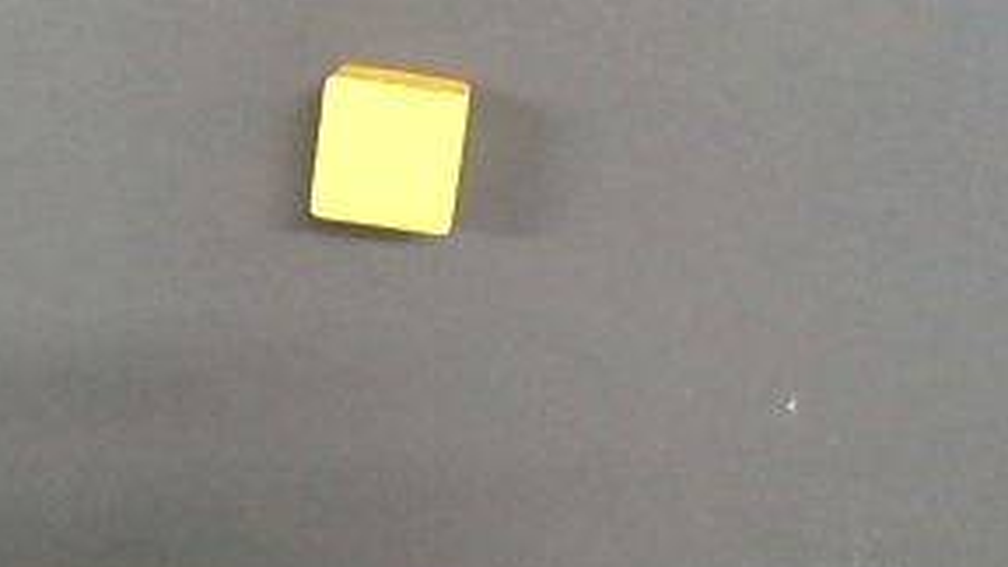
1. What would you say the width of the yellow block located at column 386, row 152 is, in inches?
1.9
